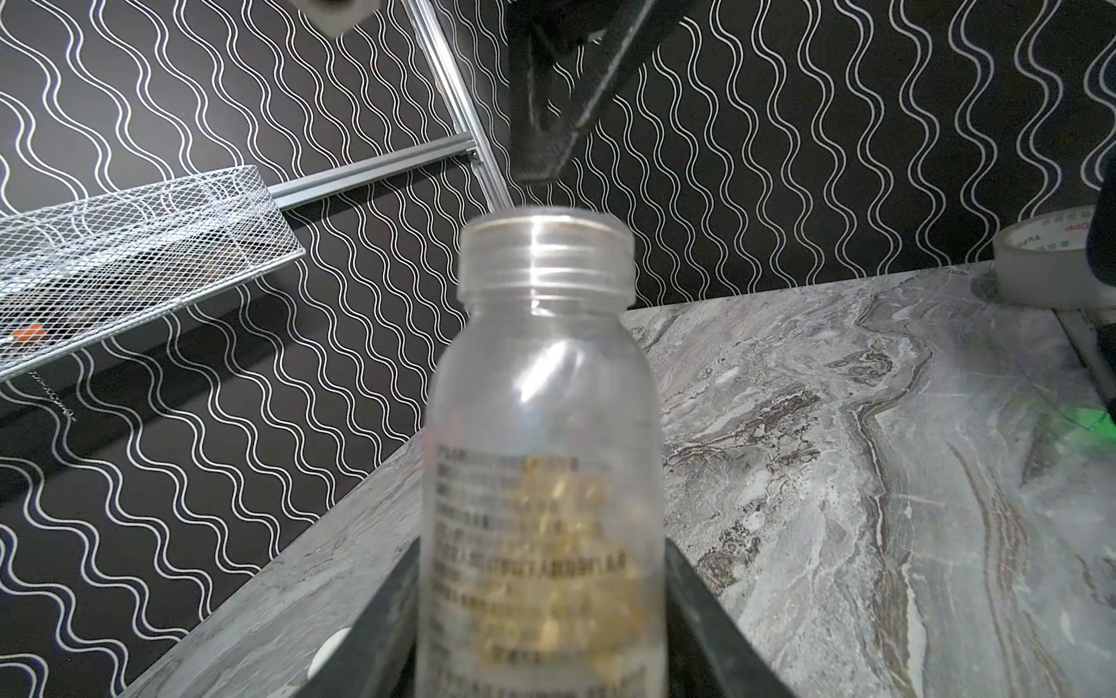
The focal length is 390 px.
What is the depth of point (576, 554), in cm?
6.4
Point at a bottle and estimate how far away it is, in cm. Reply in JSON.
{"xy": [540, 561], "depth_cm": 6.3}
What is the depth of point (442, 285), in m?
0.766
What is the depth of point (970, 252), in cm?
46.1
